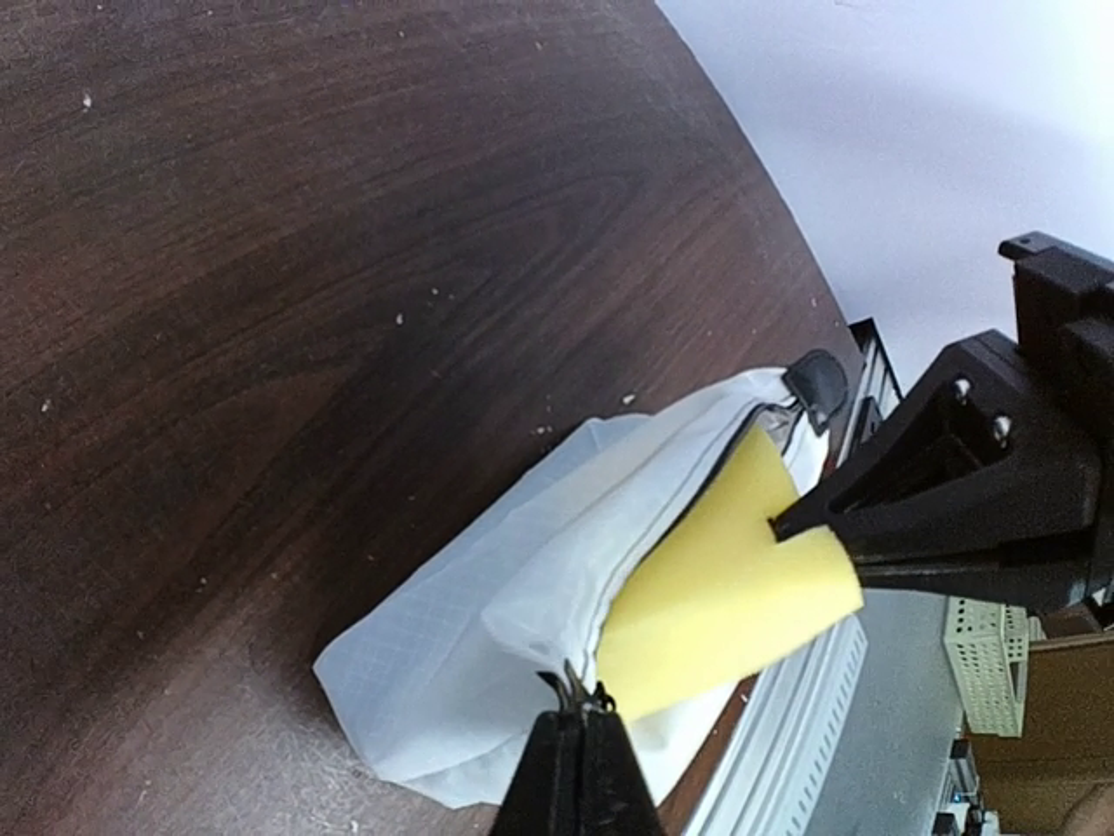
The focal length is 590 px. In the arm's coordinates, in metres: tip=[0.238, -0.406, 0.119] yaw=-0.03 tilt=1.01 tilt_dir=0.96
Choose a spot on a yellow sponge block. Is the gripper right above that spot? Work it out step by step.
Yellow sponge block: pixel (724, 600)
Spot straight below the gripper: (438, 709)
Offset right in the image ≈ 0.039 m
Offset up in the image ≈ 0.027 m
Image right, in the arm's axes = (cos(yaw), sin(yaw)) = (cos(-0.03), sin(-0.03)) = (1.000, -0.030)
Image up, in the arm's axes = (-sin(yaw), cos(yaw)) = (0.030, 1.000)
Move = offset right * image right + offset up * image up = 0.039 * (1.000, -0.030) + 0.027 * (0.030, 1.000) = (0.040, 0.026) m
New position = tip + move = (0.238, -0.406) + (0.040, 0.026) = (0.278, -0.380) m
Length of the move = sqrt(0.040^2 + 0.026^2) = 0.048 m
Lined up (within 0.02 m)? 0.048 >= 0.02, so no
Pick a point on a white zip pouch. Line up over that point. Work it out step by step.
White zip pouch: pixel (430, 683)
Spot straight below the gripper: (438, 709)
Offset right in the image ≈ 0.000 m
Offset up in the image ≈ 0.007 m
Image right, in the arm's axes = (cos(yaw), sin(yaw)) = (cos(-0.03), sin(-0.03)) = (1.000, -0.030)
Image up, in the arm's axes = (-sin(yaw), cos(yaw)) = (0.030, 1.000)
Move = offset right * image right + offset up * image up = 0.000 * (1.000, -0.030) + 0.007 * (0.030, 1.000) = (0.000, 0.007) m
New position = tip + move = (0.238, -0.406) + (0.000, 0.007) = (0.238, -0.399) m
Length of the move = sqrt(0.000^2 + 0.007^2) = 0.007 m
Lined up before moving (within 0.02 m)? 0.007 < 0.02, so yes
